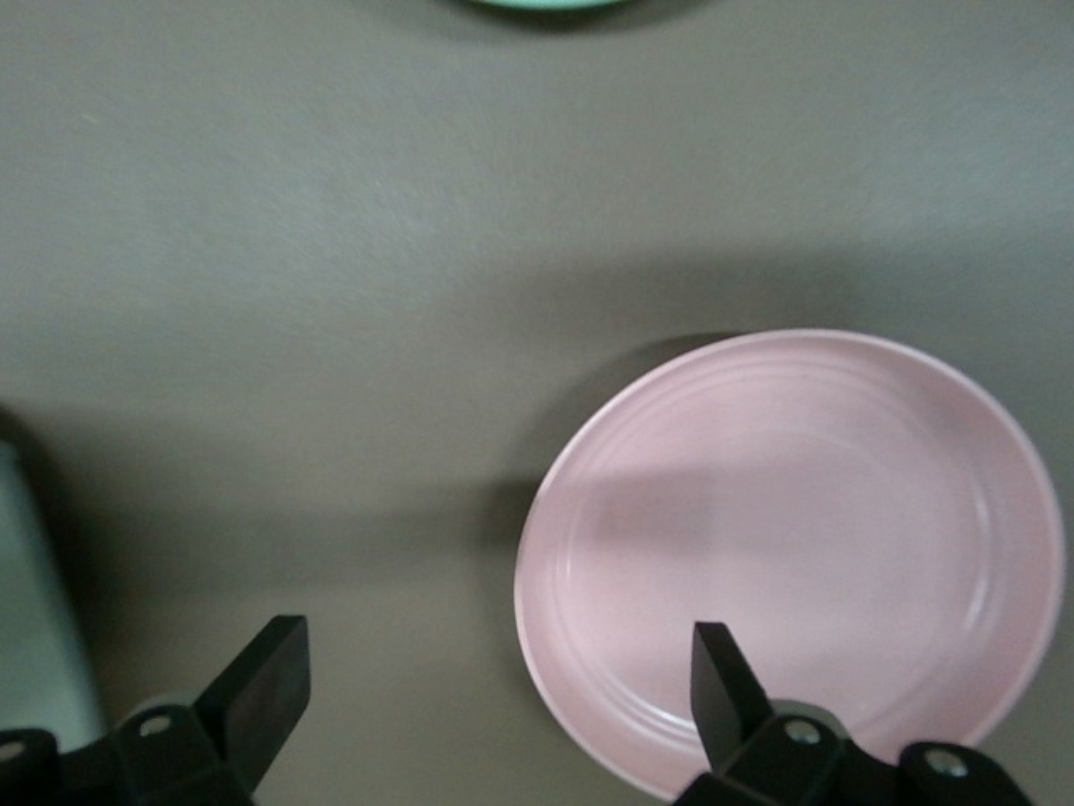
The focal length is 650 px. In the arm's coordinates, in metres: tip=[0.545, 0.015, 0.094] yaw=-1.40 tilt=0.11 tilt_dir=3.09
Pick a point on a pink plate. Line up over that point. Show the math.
Pink plate: at (818, 491)
Going straight down, the gripper lands at: (522, 516)
Error right in the picture ~ 0.117 m
Error up in the picture ~ 0.009 m
Picture right, in the arm's axes = (cos(yaw), sin(yaw)) = (cos(-1.40), sin(-1.40)) = (0.170, -0.985)
Picture up, in the arm's axes = (-sin(yaw), cos(yaw)) = (0.985, 0.170)
Move = error right * picture right + error up * picture up = 0.117 * (0.170, -0.985) + 0.009 * (0.985, 0.170) = (0.029, -0.114) m
New position = tip + move = (0.545, 0.015) + (0.029, -0.114) = (0.574, -0.099) m
Distance to move = sqrt(0.029**2 + (-0.114)**2) = 0.118 m
Lined up already (within 0.02 m)? 0.118 >= 0.02, so no
